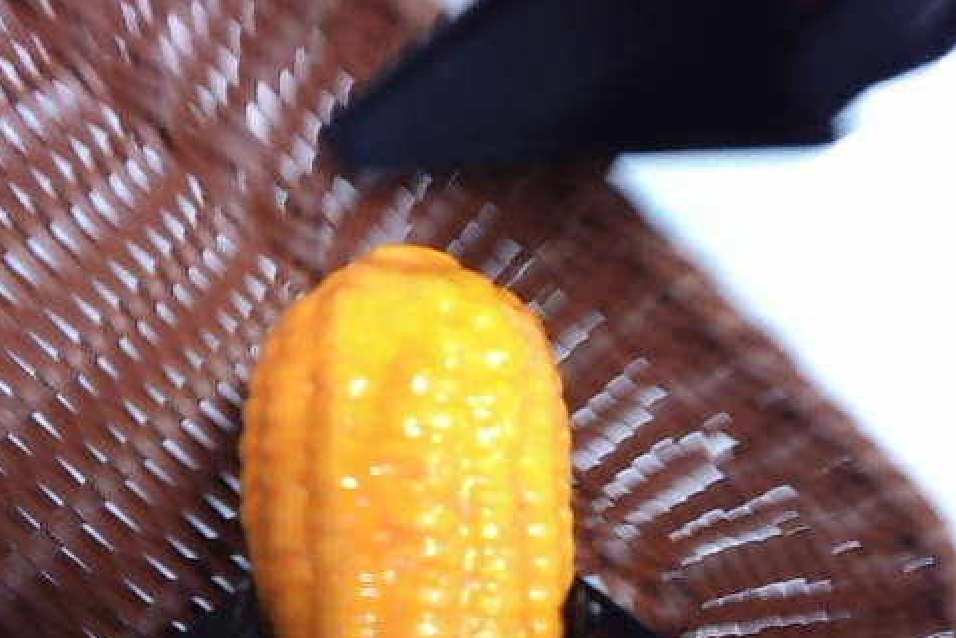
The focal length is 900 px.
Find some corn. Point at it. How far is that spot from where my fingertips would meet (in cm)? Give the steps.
Where the fingertips would meet: pixel (416, 611), depth ≈ 13.3 cm
Corn: pixel (412, 547), depth ≈ 11.2 cm
Forward = object depth - fingertip depth = 11.2 - 13.3 = -2.1 cm
Right of the fingertips ≈ 0.0 cm
Down from the fingertips ≈ -1.2 cm
Straight-line distance = sqrt(forward^2 + right^2 + down^2) = sqrt((-2.1)^2 + 0.0^2 + (-1.2)^2) = 2.4 cm
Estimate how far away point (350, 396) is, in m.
0.117
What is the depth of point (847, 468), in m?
0.188
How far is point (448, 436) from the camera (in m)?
0.116
